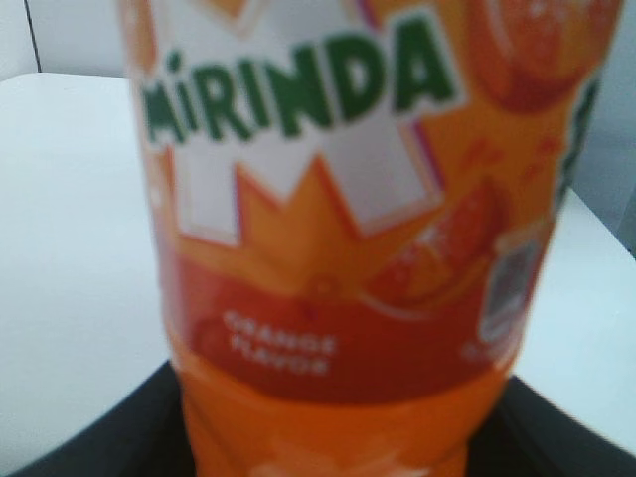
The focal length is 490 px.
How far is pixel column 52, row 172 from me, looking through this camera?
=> Around 39.2 centimetres.
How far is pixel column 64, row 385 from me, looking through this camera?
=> Around 21.1 centimetres.
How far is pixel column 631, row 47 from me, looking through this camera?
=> Around 58.6 centimetres.
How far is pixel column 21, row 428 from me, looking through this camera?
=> Around 19.0 centimetres.
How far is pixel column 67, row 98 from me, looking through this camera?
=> Around 55.9 centimetres.
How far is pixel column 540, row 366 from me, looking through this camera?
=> Around 24.4 centimetres.
